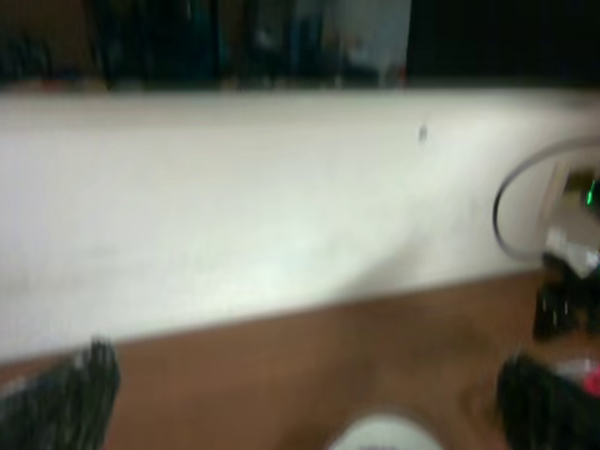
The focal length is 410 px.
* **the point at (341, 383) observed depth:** 0.57 m.
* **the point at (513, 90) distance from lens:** 0.59 m.
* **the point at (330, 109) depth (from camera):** 0.55 m.
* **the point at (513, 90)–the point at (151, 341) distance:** 0.66 m.
